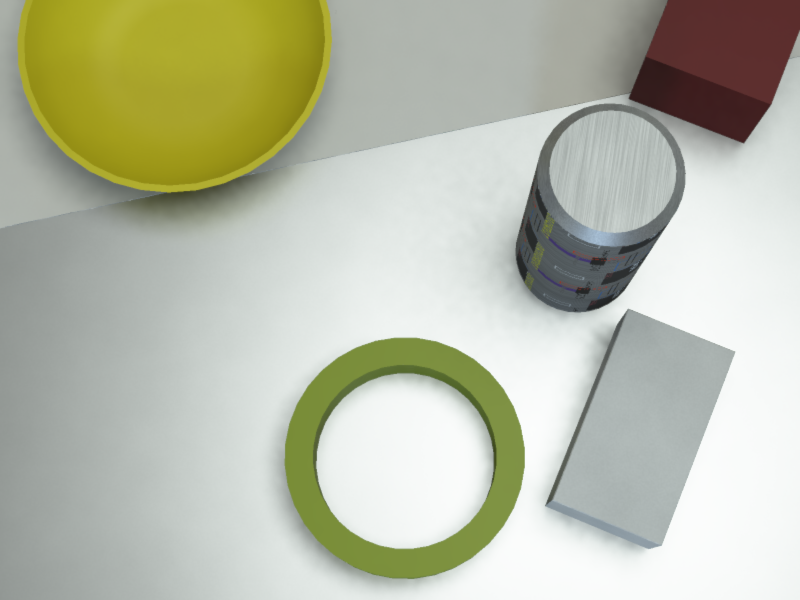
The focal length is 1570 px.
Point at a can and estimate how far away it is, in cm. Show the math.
Pixel: (597, 205)
Edge pixels: (536, 169), (653, 245)
Span in pixels = sqrt((653 - 536)**2 + (245 - 169)**2) = 140 px
Real span ~ 5.2 cm
Distance = focal length * real span / span in pixels = 1570 * 5.2 / 140 = 58.3 cm
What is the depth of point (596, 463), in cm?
63.3
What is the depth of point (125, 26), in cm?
70.5
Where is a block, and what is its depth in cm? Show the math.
Pixel: (640, 429)
Edge pixels: (601, 529), (680, 330)
Span in pixels = sqrt((680 - 601)**2 + (529 - 330)**2) = 214 px
Real span ~ 8.8 cm
Distance = focal length * real span / span in pixels = 1570 * 8.8 / 214 = 64.6 cm
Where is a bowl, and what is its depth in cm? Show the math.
Pixel: (173, 83)
Edge pixels: (26, 96), (318, 96)
Span in pixels = 318 - 26 = 292 px
Real span ~ 12.5 cm
Distance = focal length * real span / span in pixels = 1570 * 12.5 / 292 = 67.2 cm
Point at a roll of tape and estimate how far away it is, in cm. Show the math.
Pixel: (404, 362)
Edge pixels: (405, 337), (405, 578)
Span in pixels = 578 - 337 = 241 px
Real span ~ 9.9 cm
Distance = focal length * real span / span in pixels = 1570 * 9.9 / 241 = 64.5 cm
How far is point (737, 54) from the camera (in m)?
0.65
